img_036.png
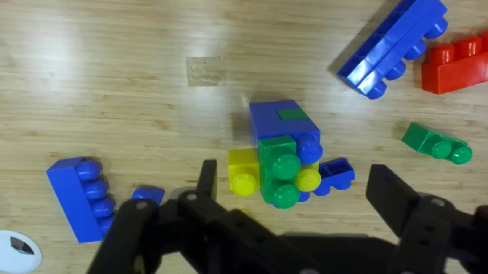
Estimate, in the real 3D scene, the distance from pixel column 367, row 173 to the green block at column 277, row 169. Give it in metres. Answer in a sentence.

The distance of pixel column 367, row 173 from the green block at column 277, row 169 is about 0.253 metres.

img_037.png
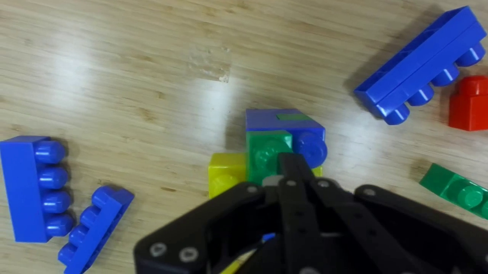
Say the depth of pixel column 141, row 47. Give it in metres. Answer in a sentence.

Looking through the camera, pixel column 141, row 47 is about 0.311 metres away.

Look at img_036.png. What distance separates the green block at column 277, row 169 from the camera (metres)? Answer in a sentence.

The range from the camera to the green block at column 277, row 169 is 0.229 metres.

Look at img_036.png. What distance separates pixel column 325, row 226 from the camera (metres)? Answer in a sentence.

The estimated depth of pixel column 325, row 226 from the camera is 0.464 metres.

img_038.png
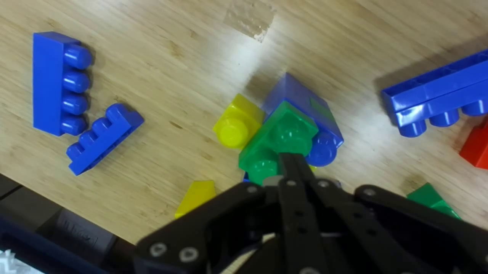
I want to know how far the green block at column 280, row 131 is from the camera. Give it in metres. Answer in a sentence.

Along the camera's viewing axis, the green block at column 280, row 131 is 0.191 metres out.

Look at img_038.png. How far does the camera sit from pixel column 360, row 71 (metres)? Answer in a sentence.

Pixel column 360, row 71 is at a depth of 0.307 metres.

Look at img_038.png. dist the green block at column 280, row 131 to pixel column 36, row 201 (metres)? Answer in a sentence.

The actual distance between the green block at column 280, row 131 and pixel column 36, row 201 is close to 0.672 metres.

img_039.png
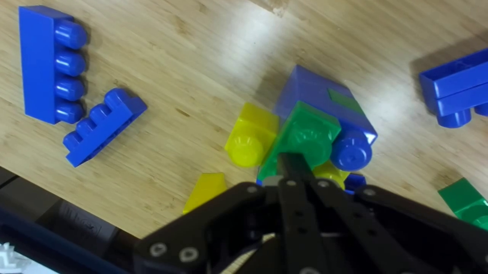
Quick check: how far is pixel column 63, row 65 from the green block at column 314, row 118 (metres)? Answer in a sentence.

Taking depth into account, pixel column 63, row 65 and the green block at column 314, row 118 are 0.286 metres apart.

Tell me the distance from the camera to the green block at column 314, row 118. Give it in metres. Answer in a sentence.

The green block at column 314, row 118 appears at a camera distance of 0.164 metres.

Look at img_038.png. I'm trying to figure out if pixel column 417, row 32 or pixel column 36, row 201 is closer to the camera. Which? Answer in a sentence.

Between pixel column 417, row 32 and pixel column 36, row 201, the one closer to the camera is pixel column 417, row 32.

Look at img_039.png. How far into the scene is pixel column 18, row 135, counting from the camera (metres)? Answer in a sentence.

Pixel column 18, row 135 appears at a camera distance of 0.398 metres.

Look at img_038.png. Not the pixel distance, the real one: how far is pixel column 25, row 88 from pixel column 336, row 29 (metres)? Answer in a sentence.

The distance of pixel column 25, row 88 from pixel column 336, row 29 is about 0.411 metres.

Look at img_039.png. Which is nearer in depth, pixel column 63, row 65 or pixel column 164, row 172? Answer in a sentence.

When pixel column 63, row 65 and pixel column 164, row 172 are compared by distance to the camera, the closer is pixel column 63, row 65.

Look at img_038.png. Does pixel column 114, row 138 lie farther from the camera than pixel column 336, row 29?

yes

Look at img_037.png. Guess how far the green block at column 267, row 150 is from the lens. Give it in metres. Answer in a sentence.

Along the camera's viewing axis, the green block at column 267, row 150 is 0.178 metres out.

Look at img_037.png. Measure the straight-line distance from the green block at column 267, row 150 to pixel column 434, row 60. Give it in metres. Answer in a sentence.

From the green block at column 267, row 150 to pixel column 434, row 60 it is 0.219 metres.

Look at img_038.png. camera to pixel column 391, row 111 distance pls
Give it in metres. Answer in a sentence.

The distance from the camera to pixel column 391, row 111 is 0.292 metres.

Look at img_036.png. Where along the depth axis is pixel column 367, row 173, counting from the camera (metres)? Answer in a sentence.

Pixel column 367, row 173 is at a depth of 0.423 metres.

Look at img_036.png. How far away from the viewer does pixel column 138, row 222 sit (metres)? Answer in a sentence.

From where the picture was taken, pixel column 138, row 222 is about 0.096 metres away.

